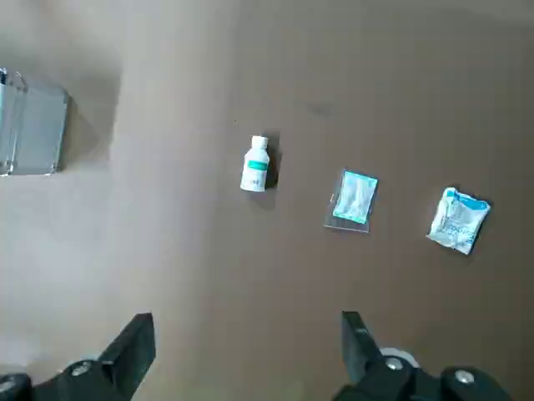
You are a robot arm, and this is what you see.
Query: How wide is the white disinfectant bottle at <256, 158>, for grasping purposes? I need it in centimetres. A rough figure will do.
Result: 4 cm.
